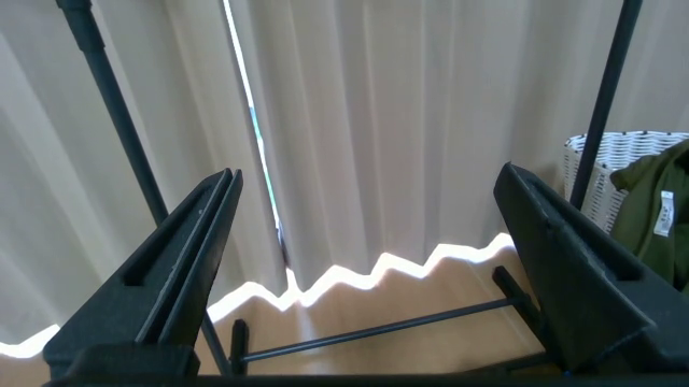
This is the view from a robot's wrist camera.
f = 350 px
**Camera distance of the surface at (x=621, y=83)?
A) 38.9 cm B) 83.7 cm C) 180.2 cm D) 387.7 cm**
B) 83.7 cm

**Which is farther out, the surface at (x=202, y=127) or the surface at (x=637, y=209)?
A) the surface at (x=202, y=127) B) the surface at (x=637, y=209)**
A) the surface at (x=202, y=127)

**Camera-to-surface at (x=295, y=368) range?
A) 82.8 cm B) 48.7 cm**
A) 82.8 cm

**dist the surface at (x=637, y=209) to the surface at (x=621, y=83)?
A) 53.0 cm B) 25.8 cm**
A) 53.0 cm

